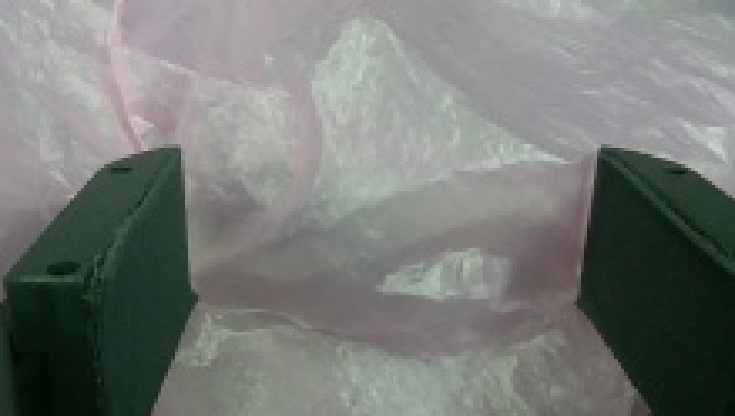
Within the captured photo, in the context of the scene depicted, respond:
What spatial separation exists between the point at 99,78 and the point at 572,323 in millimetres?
114

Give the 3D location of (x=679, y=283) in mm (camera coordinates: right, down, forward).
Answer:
(38, 9, 91)

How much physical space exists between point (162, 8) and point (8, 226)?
0.061 meters

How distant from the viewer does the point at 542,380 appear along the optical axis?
0.147 metres

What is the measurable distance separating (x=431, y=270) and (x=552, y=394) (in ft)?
0.115

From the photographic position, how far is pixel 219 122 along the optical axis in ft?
0.502

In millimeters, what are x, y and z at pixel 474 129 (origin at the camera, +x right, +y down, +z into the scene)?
(23, -17, 156)

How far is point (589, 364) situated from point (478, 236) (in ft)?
0.115

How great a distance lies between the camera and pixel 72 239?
0.083 m

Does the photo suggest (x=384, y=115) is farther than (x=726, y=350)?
Yes

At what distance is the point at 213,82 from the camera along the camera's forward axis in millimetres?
158

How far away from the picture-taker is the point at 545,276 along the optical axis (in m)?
0.151

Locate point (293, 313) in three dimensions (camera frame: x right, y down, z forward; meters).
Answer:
(-0.015, 0.021, 0.146)

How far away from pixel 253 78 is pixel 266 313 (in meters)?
0.052

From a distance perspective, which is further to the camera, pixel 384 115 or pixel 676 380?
pixel 384 115

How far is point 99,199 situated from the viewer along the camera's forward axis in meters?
0.094

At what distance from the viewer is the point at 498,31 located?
0.564 feet

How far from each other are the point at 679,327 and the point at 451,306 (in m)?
0.055

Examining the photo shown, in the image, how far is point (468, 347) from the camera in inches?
5.76

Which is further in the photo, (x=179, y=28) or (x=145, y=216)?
(x=179, y=28)

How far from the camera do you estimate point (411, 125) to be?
155mm
